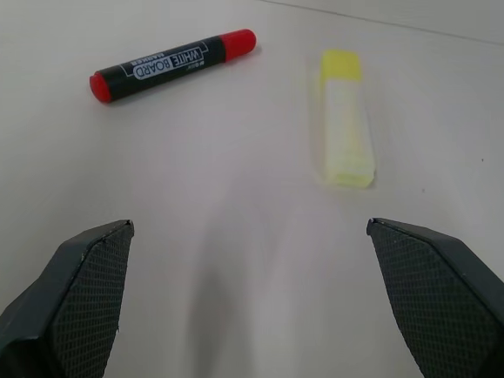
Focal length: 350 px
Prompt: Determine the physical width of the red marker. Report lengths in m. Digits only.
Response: 0.018

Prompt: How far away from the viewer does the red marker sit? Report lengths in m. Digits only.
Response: 0.214

